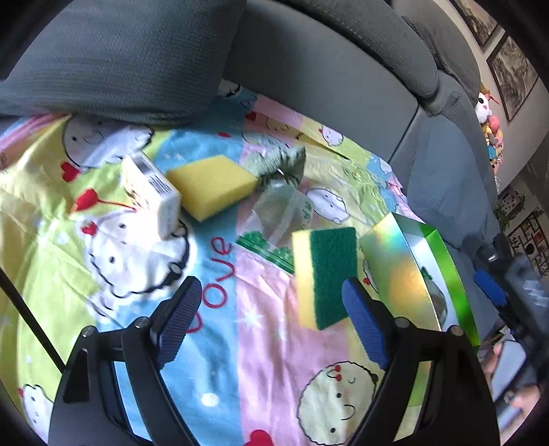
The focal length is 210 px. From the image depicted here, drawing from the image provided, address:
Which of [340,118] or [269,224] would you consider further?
[340,118]

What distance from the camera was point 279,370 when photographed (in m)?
0.150

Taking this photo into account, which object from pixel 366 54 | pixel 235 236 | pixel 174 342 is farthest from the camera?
pixel 366 54

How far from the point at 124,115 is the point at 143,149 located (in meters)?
0.071

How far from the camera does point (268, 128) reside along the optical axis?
1.536ft

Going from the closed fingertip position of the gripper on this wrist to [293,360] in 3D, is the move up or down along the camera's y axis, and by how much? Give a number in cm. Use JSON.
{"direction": "down", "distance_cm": 8.8}

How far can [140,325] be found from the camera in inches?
2.53

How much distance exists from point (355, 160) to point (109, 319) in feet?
2.009

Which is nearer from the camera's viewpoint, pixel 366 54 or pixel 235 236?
pixel 235 236

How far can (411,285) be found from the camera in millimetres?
209

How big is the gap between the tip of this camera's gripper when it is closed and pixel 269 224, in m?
0.072

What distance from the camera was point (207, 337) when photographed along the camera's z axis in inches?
5.69

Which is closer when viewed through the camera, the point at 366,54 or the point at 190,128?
the point at 190,128

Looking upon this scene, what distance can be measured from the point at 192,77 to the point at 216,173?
6.66 inches

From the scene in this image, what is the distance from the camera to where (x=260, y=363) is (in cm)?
14.7

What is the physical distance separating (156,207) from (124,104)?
20.1cm

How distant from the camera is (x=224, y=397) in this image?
11.7 cm

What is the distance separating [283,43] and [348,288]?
1.710ft

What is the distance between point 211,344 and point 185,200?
13.3 cm

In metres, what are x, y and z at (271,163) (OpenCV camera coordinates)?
(-0.004, -0.075, 0.253)

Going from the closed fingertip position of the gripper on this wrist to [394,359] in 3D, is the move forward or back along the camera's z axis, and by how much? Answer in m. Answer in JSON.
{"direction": "back", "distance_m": 0.079}

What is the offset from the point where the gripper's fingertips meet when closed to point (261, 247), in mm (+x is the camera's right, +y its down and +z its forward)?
(-12, -13, 66)

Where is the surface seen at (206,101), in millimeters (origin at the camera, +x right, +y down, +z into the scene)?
(-115, -209, 301)

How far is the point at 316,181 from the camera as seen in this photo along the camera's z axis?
371 mm

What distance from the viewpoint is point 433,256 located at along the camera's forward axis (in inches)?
13.35

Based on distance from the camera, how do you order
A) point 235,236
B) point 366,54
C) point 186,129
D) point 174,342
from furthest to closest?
point 366,54 → point 186,129 → point 235,236 → point 174,342

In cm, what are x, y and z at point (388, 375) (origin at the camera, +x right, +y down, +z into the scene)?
(3.5, 4.7, 4.5)
